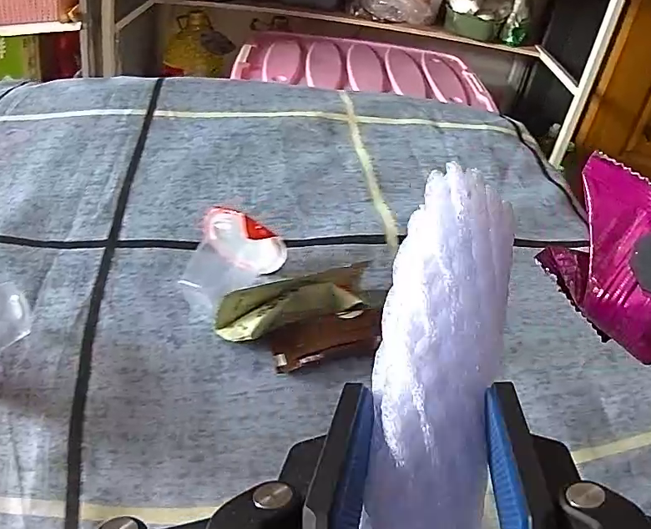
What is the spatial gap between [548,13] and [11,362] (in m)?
1.394

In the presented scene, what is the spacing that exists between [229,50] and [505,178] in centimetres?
104.8

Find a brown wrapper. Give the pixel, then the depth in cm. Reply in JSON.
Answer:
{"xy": [330, 340], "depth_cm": 23.6}

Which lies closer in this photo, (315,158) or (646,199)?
(646,199)

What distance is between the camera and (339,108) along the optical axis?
1.392 feet

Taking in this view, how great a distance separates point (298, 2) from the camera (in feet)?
3.671

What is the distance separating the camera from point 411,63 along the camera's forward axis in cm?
109.3

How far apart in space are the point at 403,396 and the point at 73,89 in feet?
1.404

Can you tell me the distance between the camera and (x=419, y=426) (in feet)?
0.333

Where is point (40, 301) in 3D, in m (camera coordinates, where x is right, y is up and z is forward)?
(-0.153, -0.019, 0.241)

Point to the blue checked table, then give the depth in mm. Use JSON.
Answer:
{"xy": [104, 432], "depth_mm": 196}

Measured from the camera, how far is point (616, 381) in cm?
23.8

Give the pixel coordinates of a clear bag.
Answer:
[229, 257]

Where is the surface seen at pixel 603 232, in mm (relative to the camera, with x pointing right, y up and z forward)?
(82, 10, 137)

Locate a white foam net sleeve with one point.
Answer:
[446,315]

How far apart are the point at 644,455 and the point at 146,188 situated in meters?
0.331

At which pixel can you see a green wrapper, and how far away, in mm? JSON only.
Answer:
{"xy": [280, 307], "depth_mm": 237}

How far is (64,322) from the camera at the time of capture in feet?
0.768

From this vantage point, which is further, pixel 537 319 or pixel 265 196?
pixel 265 196

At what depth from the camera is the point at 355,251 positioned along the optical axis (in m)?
0.296

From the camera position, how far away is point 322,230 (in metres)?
0.309
